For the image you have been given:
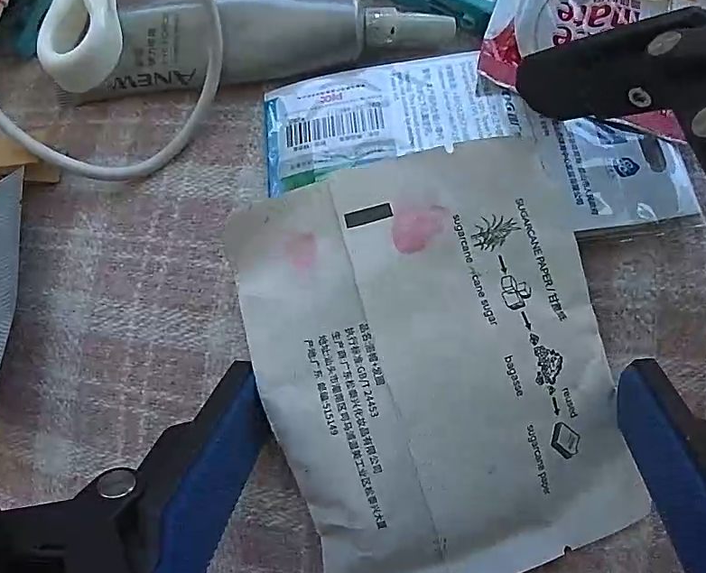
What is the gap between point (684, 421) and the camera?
8.3 centimetres

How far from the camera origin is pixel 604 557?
0.109 meters

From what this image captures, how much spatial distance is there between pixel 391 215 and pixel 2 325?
10.7cm

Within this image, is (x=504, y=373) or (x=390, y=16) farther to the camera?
(x=390, y=16)

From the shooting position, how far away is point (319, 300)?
0.115m

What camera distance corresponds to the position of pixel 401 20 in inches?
5.19

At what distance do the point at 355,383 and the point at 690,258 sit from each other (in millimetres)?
89

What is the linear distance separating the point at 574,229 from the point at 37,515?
12.4cm

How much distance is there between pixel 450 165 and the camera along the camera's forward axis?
0.388 ft

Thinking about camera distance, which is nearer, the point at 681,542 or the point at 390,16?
the point at 681,542

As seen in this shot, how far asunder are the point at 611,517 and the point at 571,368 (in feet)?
0.125

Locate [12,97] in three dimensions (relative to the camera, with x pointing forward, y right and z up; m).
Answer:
(0.155, -0.119, 0.058)

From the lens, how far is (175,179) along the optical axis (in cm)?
14.1

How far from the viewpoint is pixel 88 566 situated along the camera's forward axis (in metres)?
0.065

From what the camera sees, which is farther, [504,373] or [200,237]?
[200,237]

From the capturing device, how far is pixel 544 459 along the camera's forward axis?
0.357 feet

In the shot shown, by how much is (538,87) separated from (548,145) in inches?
0.57

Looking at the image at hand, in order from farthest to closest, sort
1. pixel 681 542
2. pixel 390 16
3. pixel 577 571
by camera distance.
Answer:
pixel 390 16 → pixel 577 571 → pixel 681 542

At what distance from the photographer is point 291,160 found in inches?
5.28

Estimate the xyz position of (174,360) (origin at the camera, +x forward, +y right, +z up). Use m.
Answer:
(0.131, -0.044, -0.019)

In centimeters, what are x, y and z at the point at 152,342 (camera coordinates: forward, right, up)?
(13.2, -5.0, -1.5)

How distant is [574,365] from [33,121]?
0.558ft

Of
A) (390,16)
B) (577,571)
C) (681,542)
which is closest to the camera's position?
(681,542)
